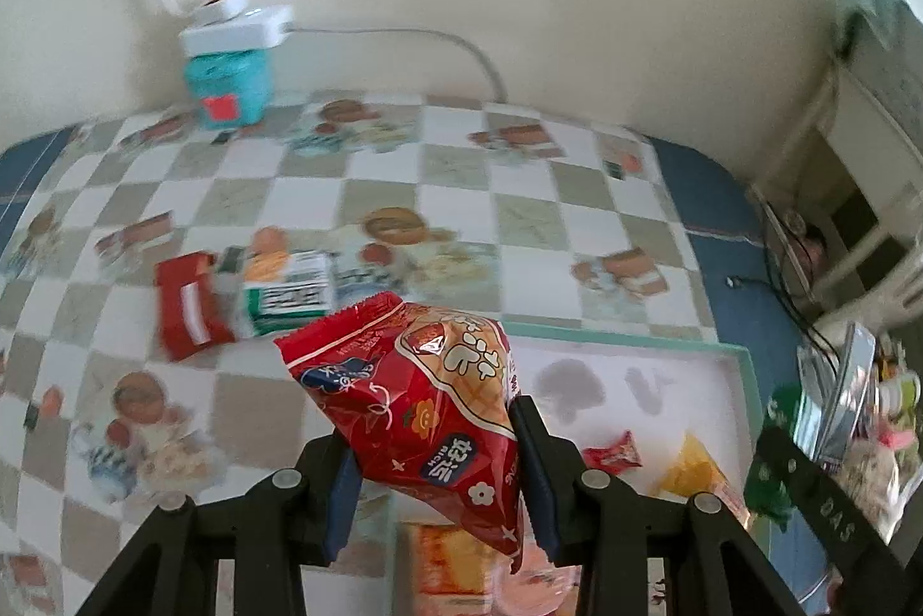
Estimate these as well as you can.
Pushing the red packet at pixel (192, 326) from its right side in the image, would it travel toward the edge or the middle of the photo?
The edge.
Imagine wiping the image blank with a sideways stroke beginning at the left border. Does the red packet at pixel (192, 326) vanish ahead of the centre point?
Yes.
